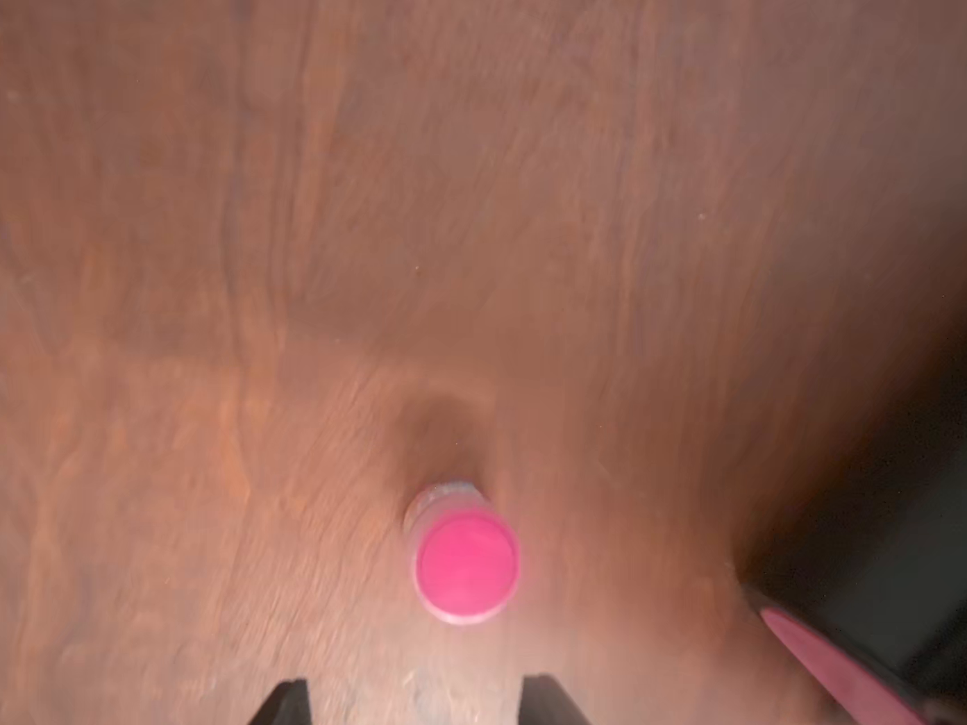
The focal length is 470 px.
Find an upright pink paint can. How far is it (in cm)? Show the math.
Location: (464, 566)
Edge pixels: (414, 561), (519, 542)
Size in pixels = √((519 - 414)² + (561 - 542)²) = 107 px
Actual size ≈ 3.2 cm
Depth = focal length · actual size / size in pixels = 470 · 3.2 / 107 = 14.1 cm
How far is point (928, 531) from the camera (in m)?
0.132
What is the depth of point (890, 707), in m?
0.131
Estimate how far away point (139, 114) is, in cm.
14.9
